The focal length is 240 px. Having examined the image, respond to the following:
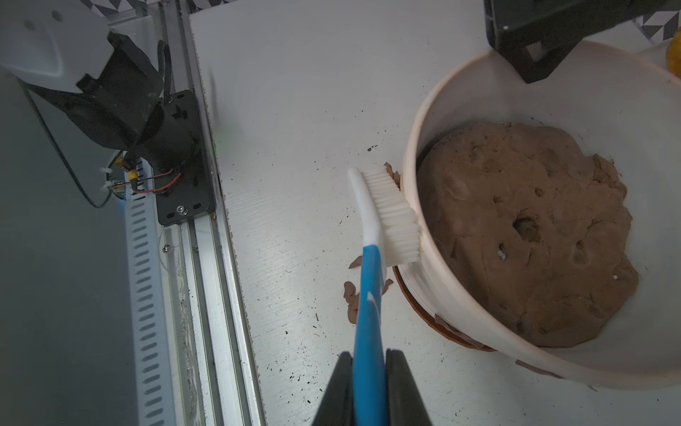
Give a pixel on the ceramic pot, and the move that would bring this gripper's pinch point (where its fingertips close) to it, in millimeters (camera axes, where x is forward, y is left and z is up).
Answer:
(552, 103), offset (99, -159, 139)

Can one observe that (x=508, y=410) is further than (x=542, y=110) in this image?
Yes

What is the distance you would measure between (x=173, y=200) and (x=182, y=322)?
14.4cm

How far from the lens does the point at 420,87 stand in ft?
1.180

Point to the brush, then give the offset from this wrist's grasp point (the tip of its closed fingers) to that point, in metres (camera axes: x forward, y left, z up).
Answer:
(367,287), offset (0.000, -0.002, 0.026)

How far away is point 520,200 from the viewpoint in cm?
18.0

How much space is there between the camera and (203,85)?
1.225 feet

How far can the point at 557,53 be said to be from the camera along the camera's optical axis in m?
0.158

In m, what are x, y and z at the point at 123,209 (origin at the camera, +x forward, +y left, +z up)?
(0.320, 0.305, 0.012)

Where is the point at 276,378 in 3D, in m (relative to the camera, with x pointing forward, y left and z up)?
(0.264, 0.082, -0.165)

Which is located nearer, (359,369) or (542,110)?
(359,369)

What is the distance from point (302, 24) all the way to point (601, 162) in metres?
0.440

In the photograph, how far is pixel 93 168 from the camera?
33.8 cm

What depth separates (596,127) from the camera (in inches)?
7.49

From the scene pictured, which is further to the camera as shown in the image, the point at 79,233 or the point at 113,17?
the point at 113,17

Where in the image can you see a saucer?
(424, 315)

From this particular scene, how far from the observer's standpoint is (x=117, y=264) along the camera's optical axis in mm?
302

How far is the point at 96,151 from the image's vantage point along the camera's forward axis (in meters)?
0.345

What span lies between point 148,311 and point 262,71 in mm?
351

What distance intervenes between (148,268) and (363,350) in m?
0.343
